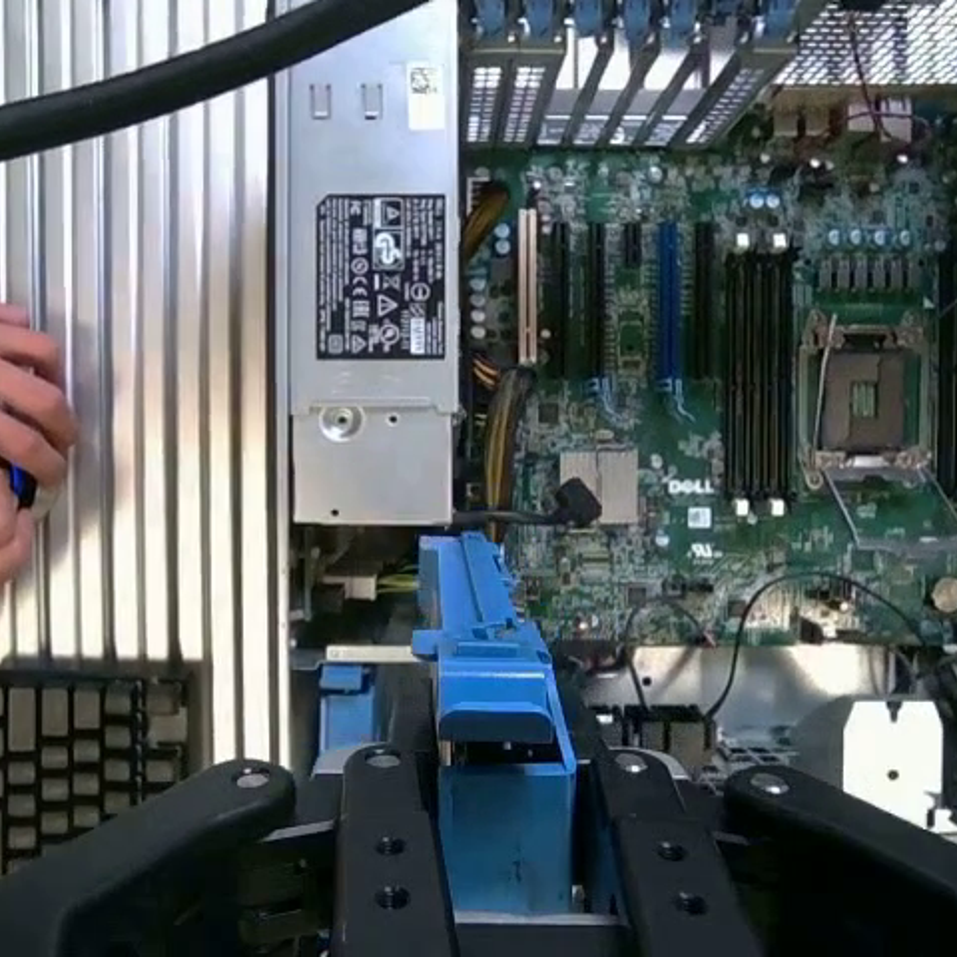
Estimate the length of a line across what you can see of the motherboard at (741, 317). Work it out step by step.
True span ≈ 26.5 cm
Opposite edges: (739, 143), (746, 598)
Span in pixels = sqrt((746 - 739)^2 + (598 - 143)^2) = 455 px
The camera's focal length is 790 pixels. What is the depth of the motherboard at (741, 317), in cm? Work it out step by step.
Depth = focal length * true span / span in pixels = 790 * 26.5 / 455 = 46.0 cm
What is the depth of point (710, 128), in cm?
42.2
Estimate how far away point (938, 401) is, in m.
0.455
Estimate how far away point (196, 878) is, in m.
0.090
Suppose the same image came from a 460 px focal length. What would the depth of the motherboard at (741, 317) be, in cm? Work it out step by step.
Depth = focal length * true span / span in pixels = 460 * 26.5 / 455 = 26.8 cm
